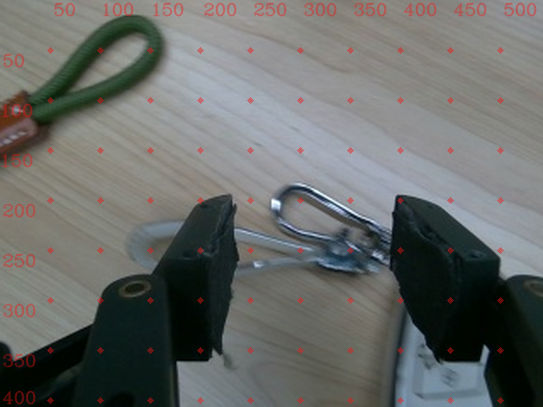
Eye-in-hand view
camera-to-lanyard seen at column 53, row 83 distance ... 17.0 centimetres
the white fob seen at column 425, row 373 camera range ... 13.6 centimetres
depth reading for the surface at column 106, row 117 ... 16.9 centimetres
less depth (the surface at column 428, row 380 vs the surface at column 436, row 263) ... the surface at column 436, row 263
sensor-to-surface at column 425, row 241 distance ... 7.6 centimetres
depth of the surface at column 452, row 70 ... 15.5 centimetres
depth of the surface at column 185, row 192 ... 16.2 centimetres
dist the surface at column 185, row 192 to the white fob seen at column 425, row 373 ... 12.0 centimetres
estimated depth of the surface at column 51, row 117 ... 16.9 centimetres
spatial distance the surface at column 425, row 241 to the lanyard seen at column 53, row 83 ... 17.2 centimetres
